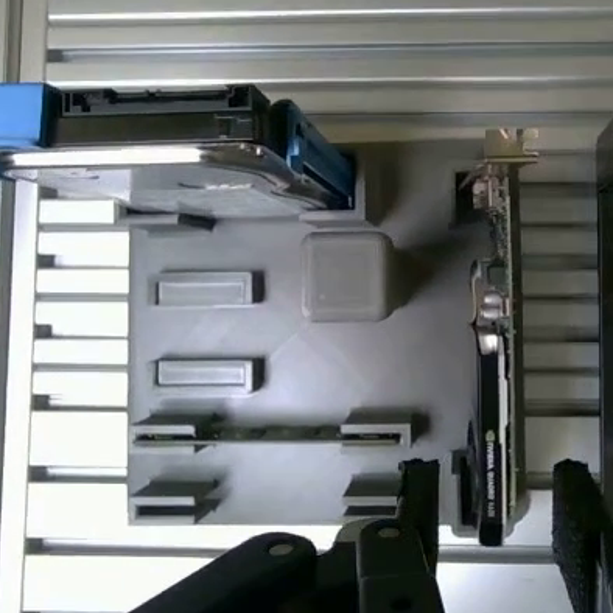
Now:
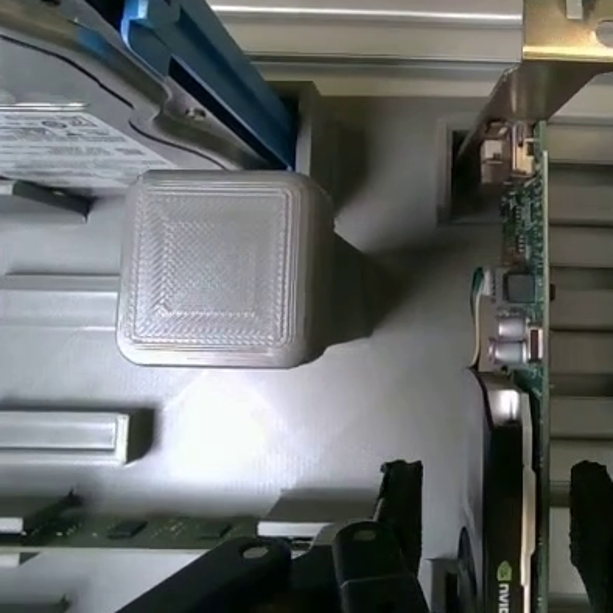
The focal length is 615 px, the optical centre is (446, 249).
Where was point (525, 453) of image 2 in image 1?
[500, 370]
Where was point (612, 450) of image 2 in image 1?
[570, 377]
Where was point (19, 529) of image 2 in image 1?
[192, 432]
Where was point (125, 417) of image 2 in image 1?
[249, 363]
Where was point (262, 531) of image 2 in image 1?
[343, 430]
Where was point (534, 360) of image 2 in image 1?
[505, 317]
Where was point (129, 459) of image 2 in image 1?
[253, 390]
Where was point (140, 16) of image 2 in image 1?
[296, 153]
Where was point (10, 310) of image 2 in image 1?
[167, 295]
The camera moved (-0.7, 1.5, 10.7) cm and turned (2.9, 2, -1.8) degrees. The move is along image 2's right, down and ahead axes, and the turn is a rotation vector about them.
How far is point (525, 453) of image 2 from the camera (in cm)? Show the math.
Same point in image 1: (500, 370)
Lens distortion: small
Without the rotation = (500, 370) rotated by (-2.9, -2, 1.8) degrees = (475, 404)
Disparity in x = 475 − 525 = -50 px
Pixels from centre = 475 − 446 = 29 px
Depth = (focal length × move right − pixels from centre × move ahead) ÷ disparity = (615 × (-0.7) − 29 × 10.7) ÷ (-50) = (-430.5 − 310.3) ÷ (-50) = -740.8 ÷ (-50) = 14.8 cm
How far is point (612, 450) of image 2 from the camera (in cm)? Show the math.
Same point in image 1: (570, 377)
Lens distortion: small
Without the rotation = (570, 377) rotated by (-2.9, -2, 1.8) degrees = (545, 412)
Disparity in x = 545 − 612 = -67 px
Pixels from centre = 545 − 446 = 99 px
Depth = (focal length × move right − pixels from centre × move ahead) ÷ disparity = (615 × (-0.7) − 99 × 10.7) ÷ (-67) = (-430.5 − 1059.3) ÷ (-67) = -1489.8 ÷ (-67) = 22.2 cm
